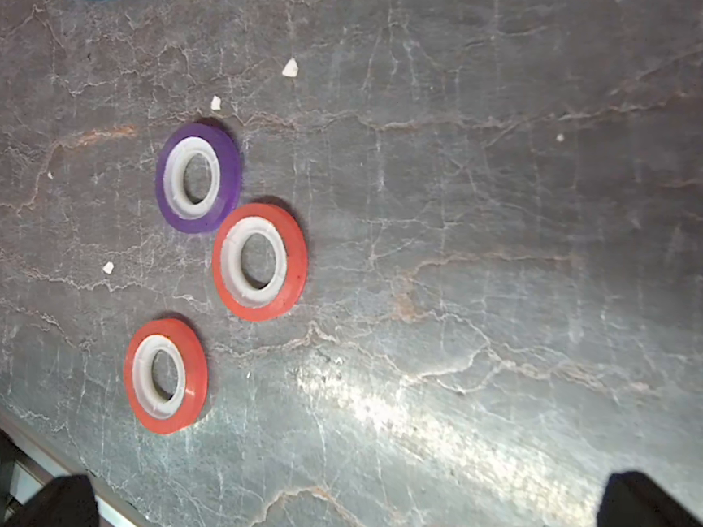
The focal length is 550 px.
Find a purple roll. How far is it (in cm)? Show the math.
Location: (199, 140)
Endpoints: (198, 123), (198, 232)
Span in pixels = 232 - 123 = 109 px
Real span ≈ 5.2 cm
Depth = focal length × real span / span in pixels = 550 × 5.2 / 109 = 26.2 cm
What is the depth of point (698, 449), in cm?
17.6
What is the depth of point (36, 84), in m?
0.368
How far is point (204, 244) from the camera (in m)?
0.285
